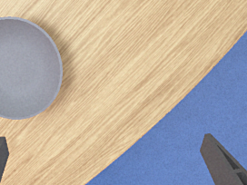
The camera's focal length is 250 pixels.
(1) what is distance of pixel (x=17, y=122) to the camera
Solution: Pixel (x=17, y=122) sits about 34.2 centimetres away.
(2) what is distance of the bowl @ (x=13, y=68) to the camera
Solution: The bowl @ (x=13, y=68) sits about 31.3 centimetres away.
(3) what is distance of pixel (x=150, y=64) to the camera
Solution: Pixel (x=150, y=64) sits about 33.6 centimetres away.
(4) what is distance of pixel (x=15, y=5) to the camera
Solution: Pixel (x=15, y=5) sits about 29.2 centimetres away.
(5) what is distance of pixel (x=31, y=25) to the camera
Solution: Pixel (x=31, y=25) sits about 27.8 centimetres away.
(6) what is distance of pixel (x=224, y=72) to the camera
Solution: Pixel (x=224, y=72) sits about 111.8 centimetres away.
